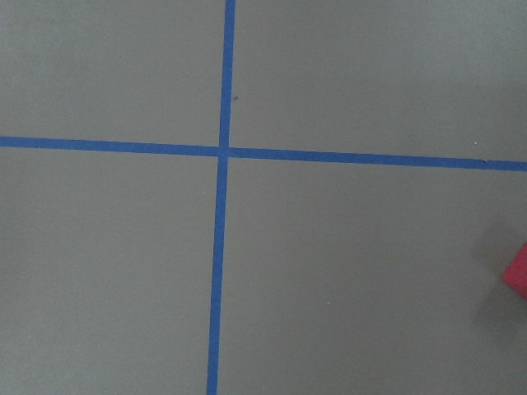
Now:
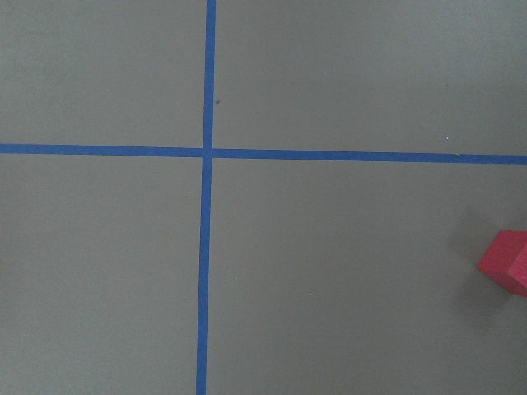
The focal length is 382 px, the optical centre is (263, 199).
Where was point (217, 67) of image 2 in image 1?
[236, 61]
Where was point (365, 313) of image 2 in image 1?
[383, 323]
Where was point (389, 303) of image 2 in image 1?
[409, 313]
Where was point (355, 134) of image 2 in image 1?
[379, 136]
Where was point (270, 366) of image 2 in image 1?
[283, 375]
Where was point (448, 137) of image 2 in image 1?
[476, 142]
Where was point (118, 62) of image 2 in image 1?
[132, 54]
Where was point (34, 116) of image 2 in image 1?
[42, 108]
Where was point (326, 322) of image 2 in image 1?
[343, 332]
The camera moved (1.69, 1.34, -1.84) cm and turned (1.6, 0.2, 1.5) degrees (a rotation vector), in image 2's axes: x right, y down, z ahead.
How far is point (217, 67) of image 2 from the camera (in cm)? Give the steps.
Same point in image 1: (236, 61)
Lens distortion: small
With the camera's turn undone = (236, 61) rotated by (-1.6, -0.2, -1.5) degrees = (231, 74)
Disparity in x = 231 - 217 = 14 px
Pixels from centre = 231 - 263 = -32 px
Depth = (focal length * move right - pixels from centre * move ahead) / disparity = (382 * 1.69 - (-32) * (-1.84)) / 14 = (645.58 - 58.88) / 14 = 586.7 / 14 = 41.9 cm
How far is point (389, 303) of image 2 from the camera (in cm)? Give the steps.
Same point in image 1: (409, 313)
Lens distortion: small
With the camera's turn undone = (409, 313) rotated by (-1.6, -0.2, -1.5) degrees = (412, 321)
Disparity in x = 412 - 389 = 23 px
Pixels from centre = 412 - 263 = 149 px
Depth = (focal length * move right - pixels from centre * move ahead) / disparity = (382 * 1.69 - 149 * (-1.84)) / 23 = (645.58 - (-274.16)) / 23 = 919.74 / 23 = 40.0 cm
